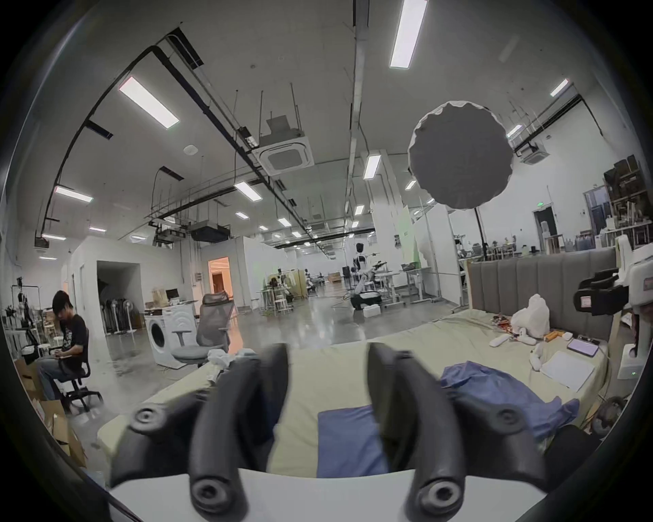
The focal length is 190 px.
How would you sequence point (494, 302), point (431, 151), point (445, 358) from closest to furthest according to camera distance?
point (445, 358) < point (494, 302) < point (431, 151)

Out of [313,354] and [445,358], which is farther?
[313,354]

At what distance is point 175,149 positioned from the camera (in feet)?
12.614

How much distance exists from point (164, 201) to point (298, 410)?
29.222 feet

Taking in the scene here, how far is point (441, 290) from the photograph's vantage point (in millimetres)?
3322

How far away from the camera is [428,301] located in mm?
3687

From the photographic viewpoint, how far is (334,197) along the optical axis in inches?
317.63

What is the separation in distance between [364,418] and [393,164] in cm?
776.0

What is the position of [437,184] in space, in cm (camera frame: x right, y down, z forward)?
(83.1, -58.2, 122.1)

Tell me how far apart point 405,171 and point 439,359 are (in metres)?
7.568

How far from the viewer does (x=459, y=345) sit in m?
0.756

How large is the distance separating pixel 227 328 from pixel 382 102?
19.101 feet

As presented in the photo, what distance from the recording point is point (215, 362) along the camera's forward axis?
0.853 m

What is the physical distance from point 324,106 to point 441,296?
5.336m

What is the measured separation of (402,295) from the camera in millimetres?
4870

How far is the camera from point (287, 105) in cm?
373.5

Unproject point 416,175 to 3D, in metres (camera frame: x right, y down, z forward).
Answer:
(0.665, -0.639, 1.250)

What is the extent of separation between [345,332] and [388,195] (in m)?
5.123

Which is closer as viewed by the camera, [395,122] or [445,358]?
[445,358]

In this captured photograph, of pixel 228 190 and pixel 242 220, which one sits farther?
pixel 242 220

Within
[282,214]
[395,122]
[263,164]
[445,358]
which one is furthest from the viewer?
[282,214]

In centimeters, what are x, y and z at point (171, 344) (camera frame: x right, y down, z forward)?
(-197.4, 105.1, 177.5)

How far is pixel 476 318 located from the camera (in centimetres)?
96.1
